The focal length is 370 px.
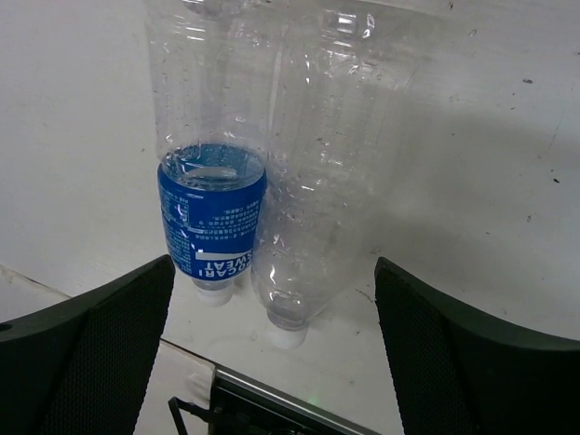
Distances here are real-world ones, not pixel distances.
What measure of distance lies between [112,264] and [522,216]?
34.0 centimetres

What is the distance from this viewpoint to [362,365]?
293mm

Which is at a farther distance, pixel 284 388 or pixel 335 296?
pixel 284 388

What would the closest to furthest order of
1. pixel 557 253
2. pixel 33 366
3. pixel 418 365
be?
pixel 33 366 → pixel 418 365 → pixel 557 253

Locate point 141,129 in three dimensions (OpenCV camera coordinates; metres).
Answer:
(-0.110, -0.065, 0.269)

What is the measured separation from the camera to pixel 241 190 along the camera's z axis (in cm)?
20.7

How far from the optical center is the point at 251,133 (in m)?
0.239

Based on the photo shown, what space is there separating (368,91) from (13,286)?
46.3cm

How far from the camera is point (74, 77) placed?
27.1cm

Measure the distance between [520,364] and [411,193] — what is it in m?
0.173

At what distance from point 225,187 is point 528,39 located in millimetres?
164

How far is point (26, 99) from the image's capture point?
0.297m

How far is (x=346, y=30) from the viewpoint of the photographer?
0.635 ft

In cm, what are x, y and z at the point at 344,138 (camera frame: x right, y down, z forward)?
(3.3, -4.7, 21.9)

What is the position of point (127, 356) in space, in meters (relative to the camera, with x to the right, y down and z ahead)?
(-0.048, 0.041, 0.105)

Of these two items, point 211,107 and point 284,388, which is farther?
point 284,388

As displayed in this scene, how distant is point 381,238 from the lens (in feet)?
0.784

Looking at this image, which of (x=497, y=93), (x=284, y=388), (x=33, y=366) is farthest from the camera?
(x=284, y=388)

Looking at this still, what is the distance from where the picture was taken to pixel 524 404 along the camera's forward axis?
0.057 m

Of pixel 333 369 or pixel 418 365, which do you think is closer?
pixel 418 365

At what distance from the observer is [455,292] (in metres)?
0.237

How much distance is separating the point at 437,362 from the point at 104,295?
8.7 cm

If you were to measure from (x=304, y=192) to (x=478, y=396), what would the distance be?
7.33 inches
